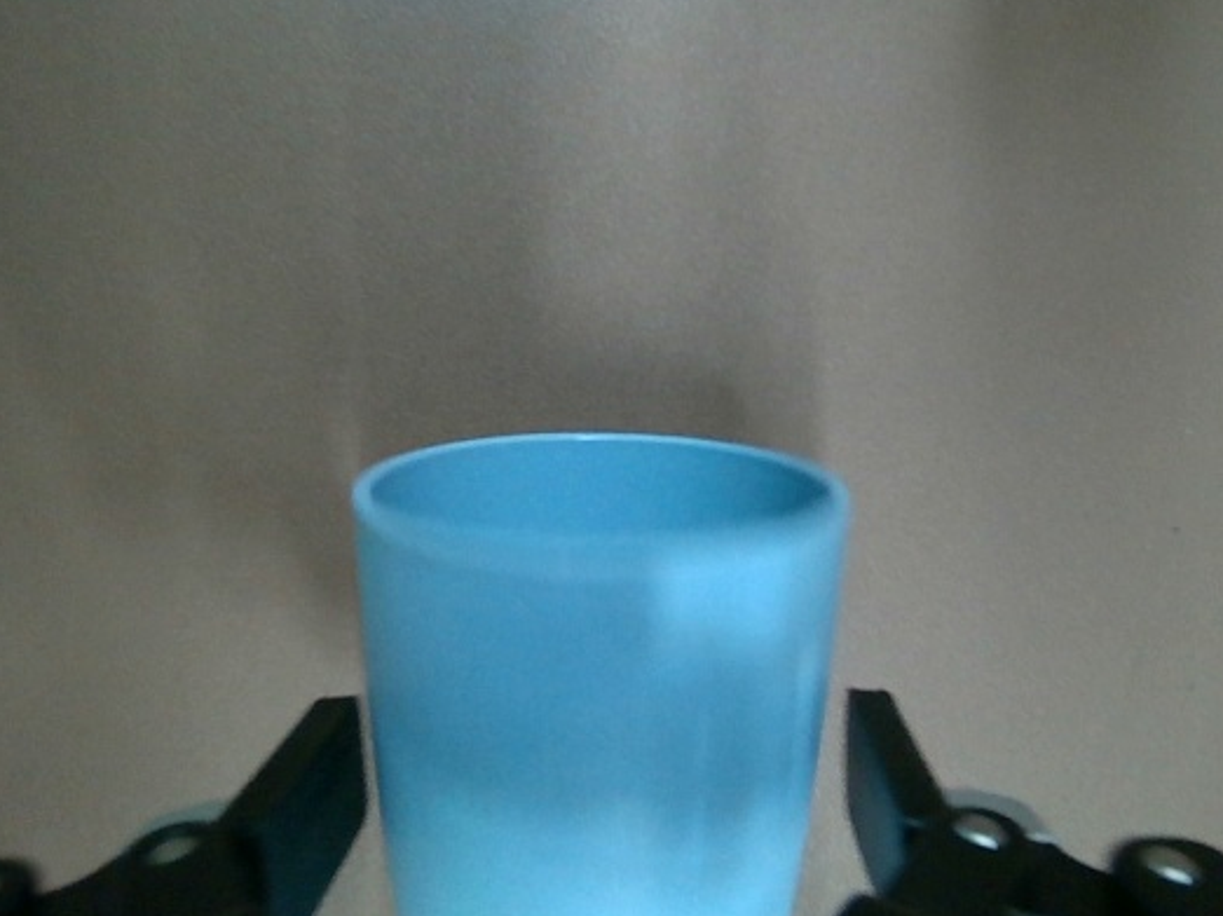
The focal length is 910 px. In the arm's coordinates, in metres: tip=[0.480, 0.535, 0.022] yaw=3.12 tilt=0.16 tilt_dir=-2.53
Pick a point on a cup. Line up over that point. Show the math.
Cup: pixel (600, 612)
Going straight down, the gripper lands at: (606, 729)
Gap right in the image ≈ -0.004 m
Gap up in the image ≈ 0.033 m
Image right, in the arm's axes = (cos(yaw), sin(yaw)) = (cos(3.12), sin(3.12)) = (-1.000, 0.022)
Image up, in the arm's axes = (-sin(yaw), cos(yaw)) = (-0.022, -1.000)
Move = gap right * image right + gap up * image up = -0.004 * (-1.000, 0.022) + 0.033 * (-0.022, -1.000) = (0.003, -0.033) m
New position = tip + move = (0.480, 0.535) + (0.003, -0.033) = (0.483, 0.502) m
Distance to move = sqrt(0.003^2 + (-0.033)^2) = 0.033 m
Lined up before moving (within 0.02 m)? 0.033 >= 0.02, so no
